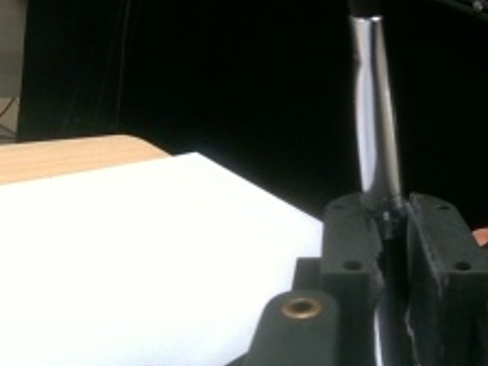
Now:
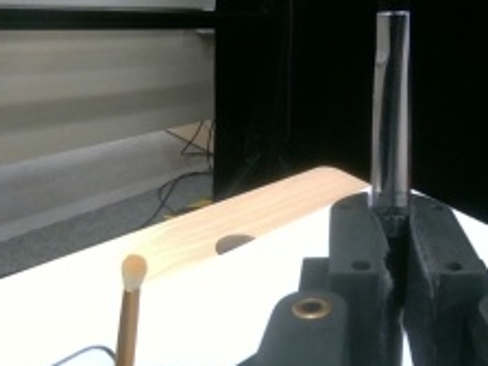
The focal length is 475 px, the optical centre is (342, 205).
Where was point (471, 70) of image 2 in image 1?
[312, 77]
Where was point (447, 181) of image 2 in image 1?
[282, 187]
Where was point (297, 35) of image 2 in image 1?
[134, 14]
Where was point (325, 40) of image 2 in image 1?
[167, 26]
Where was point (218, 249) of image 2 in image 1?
out of view
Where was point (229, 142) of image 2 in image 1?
[38, 121]
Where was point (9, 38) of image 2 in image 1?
out of view
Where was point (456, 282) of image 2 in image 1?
on the gripper
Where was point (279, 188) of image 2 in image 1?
[59, 146]
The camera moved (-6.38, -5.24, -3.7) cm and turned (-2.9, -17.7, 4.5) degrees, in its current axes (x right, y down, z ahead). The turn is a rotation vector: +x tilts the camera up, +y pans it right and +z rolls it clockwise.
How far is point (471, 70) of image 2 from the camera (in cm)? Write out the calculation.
In image 1: (312, 77)
Lens distortion: small
Without the rotation = (312, 77) rotated by (2.9, 17.7, -4.5) degrees = (450, 44)
Parallax in y = 44 - 70 = -26 px
Pixels from centre = 44 - 205 = -161 px
Depth = (focal length * move down - pixels from centre * move ahead) / parallax = (475 * (-5.24) - (-161) * (-3.7)) / (-26) = (-2489 - 595.7) / (-26) = -3084.7 / (-26) = 118.6 cm
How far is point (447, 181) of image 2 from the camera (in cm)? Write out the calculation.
In image 1: (282, 187)
Lens distortion: small
Without the rotation = (282, 187) rotated by (2.9, 17.7, -4.5) degrees = (428, 161)
Parallax in y = 161 - 181 = -20 px
Pixels from centre = 161 - 205 = -44 px
Depth = (focal length * move down - pixels from centre * move ahead) / parallax = (475 * (-5.24) - (-44) * (-3.7)) / (-20) = (-2489 - 162.8) / (-20) = -2651.8 / (-20) = 132.6 cm
